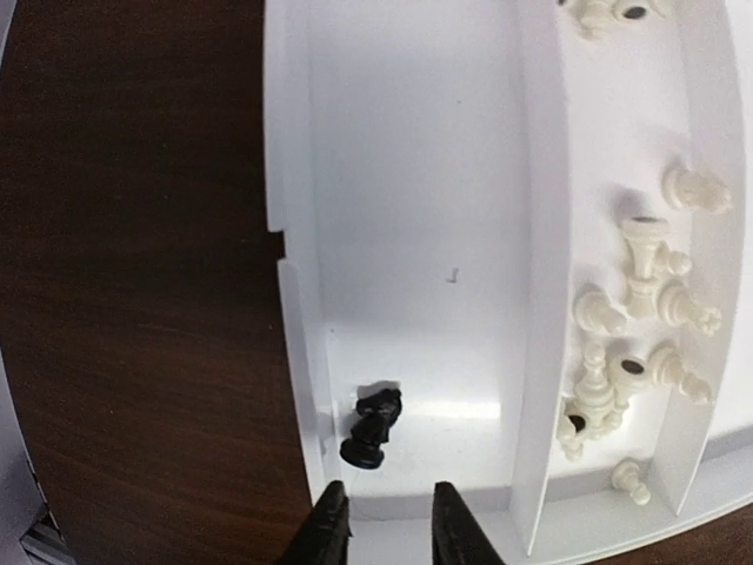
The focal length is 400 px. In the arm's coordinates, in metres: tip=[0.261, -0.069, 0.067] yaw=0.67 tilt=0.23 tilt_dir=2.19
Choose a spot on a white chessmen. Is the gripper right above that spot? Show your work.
White chessmen: pixel (626, 476)
Spot straight below the gripper: (389, 410)
Error right in the picture ≈ 0.113 m
Error up in the picture ≈ -0.045 m
Picture right, in the arm's axes = (cos(yaw), sin(yaw)) = (cos(0.67), sin(0.67)) = (0.784, 0.621)
Picture up, in the arm's axes = (-sin(yaw), cos(yaw)) = (-0.621, 0.784)
Move = error right * picture right + error up * picture up = 0.113 * (0.784, 0.621) + (-0.045) * (-0.621, 0.784) = (0.117, 0.035) m
New position = tip + move = (0.261, -0.069) + (0.117, 0.035) = (0.378, -0.034) m
Distance to move = sqrt(0.117^2 + 0.035^2) = 0.122 m
Lined up (within 0.02 m)? 0.122 >= 0.02, so no
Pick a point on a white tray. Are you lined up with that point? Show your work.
White tray: pixel (461, 147)
Spot straight below the gripper: (389, 410)
Error right in the picture ≈ 0.025 m
Error up in the picture ≈ 0.094 m
Picture right, in the arm's axes = (cos(yaw), sin(yaw)) = (cos(0.67), sin(0.67)) = (0.784, 0.621)
Picture up, in the arm's axes = (-sin(yaw), cos(yaw)) = (-0.621, 0.784)
Move = error right * picture right + error up * picture up = 0.025 * (0.784, 0.621) + 0.094 * (-0.621, 0.784) = (-0.039, 0.089) m
New position = tip + move = (0.261, -0.069) + (-0.039, 0.089) = (0.222, 0.020) m
Distance to move = sqrt((-0.039)^2 + 0.089^2) = 0.097 m
Lined up (within 0.02 m)? 0.097 >= 0.02, so no
